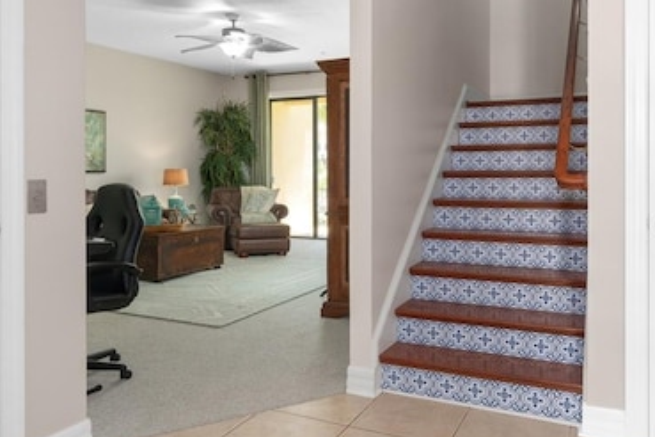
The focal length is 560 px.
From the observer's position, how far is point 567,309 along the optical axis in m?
3.01

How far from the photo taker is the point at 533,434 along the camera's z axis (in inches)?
101

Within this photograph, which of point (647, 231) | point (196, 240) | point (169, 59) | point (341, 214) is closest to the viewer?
point (647, 231)

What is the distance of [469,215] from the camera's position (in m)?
3.67

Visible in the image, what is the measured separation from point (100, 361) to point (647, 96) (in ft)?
10.8

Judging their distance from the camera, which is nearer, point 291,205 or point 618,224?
point 618,224

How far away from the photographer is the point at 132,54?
8.10 meters

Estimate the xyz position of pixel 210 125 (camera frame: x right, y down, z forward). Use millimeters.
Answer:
(-1931, -1559, 9253)

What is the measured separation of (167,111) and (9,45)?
22.7 ft

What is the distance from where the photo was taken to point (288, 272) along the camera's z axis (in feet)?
21.8

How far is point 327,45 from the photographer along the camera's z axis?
7681 mm

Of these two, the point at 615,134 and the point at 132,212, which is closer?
the point at 615,134

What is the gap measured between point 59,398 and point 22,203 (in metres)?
0.81

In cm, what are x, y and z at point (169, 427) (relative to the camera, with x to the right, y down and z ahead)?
(-73, 96, 270)

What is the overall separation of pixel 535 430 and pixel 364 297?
1.01 meters

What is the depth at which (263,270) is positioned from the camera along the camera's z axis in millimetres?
6789

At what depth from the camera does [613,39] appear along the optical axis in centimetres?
235

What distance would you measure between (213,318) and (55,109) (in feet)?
8.57

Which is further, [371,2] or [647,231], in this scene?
[371,2]

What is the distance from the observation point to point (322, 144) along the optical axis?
9744 mm

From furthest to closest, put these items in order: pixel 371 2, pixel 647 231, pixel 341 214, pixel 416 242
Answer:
pixel 341 214 → pixel 416 242 → pixel 371 2 → pixel 647 231

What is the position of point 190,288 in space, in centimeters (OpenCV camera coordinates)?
(-136, 69, 574)

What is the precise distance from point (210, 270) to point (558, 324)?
470 cm
